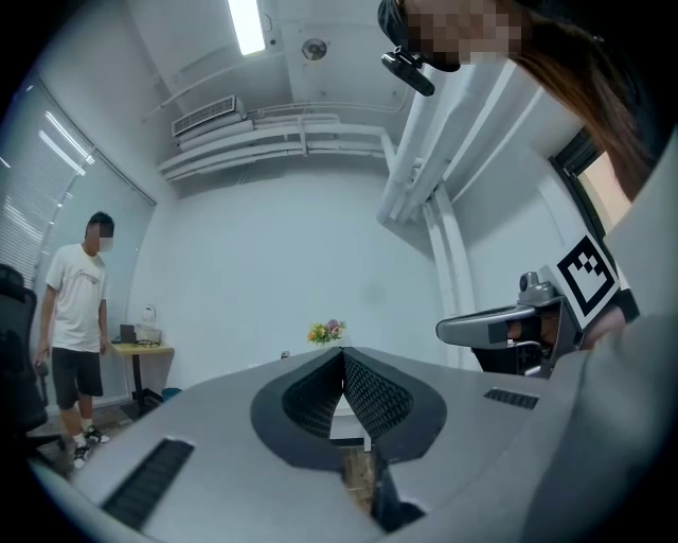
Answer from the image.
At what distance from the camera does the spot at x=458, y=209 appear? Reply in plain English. From where the picture was taken, the spot at x=458, y=209 is about 109.8 centimetres away.
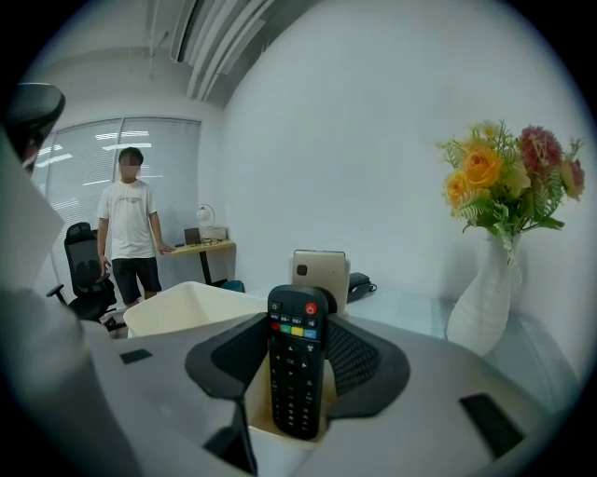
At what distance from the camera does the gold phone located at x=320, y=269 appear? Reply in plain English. From where the picture was taken, the gold phone located at x=320, y=269 is about 10.9 centimetres away.
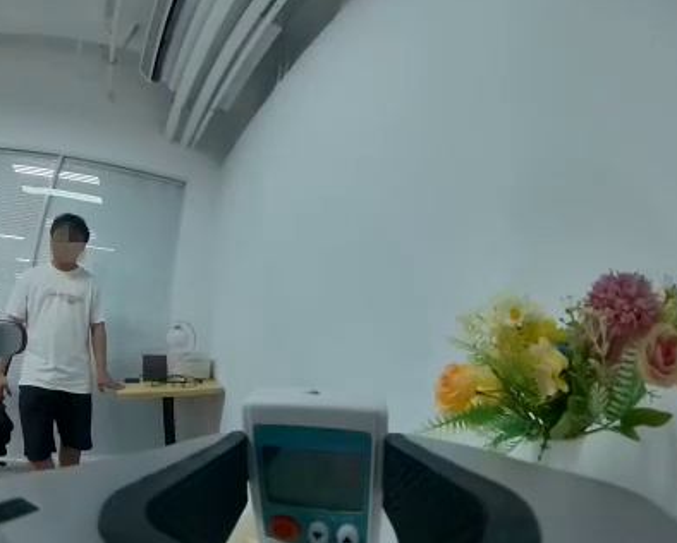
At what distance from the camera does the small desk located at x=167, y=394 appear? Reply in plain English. From where the picture was taken, the small desk located at x=167, y=394 is about 117.9 centimetres away.
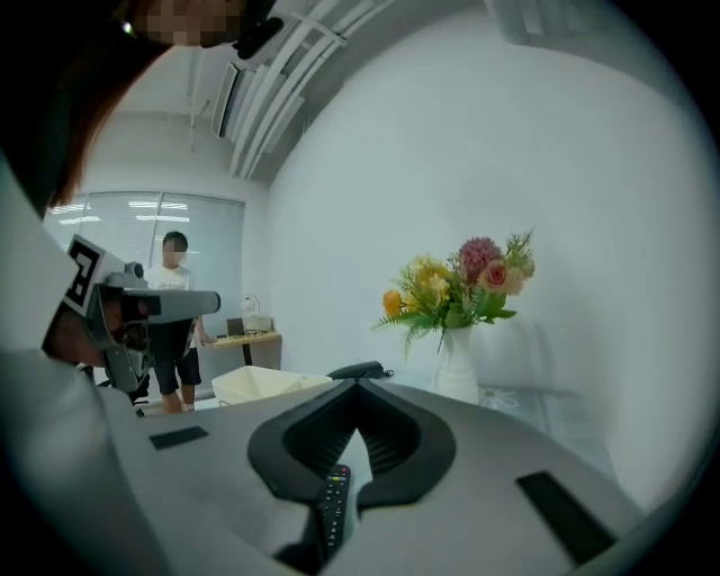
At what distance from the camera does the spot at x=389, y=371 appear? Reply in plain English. From where the picture was taken, the spot at x=389, y=371 is about 53.9 centimetres away.
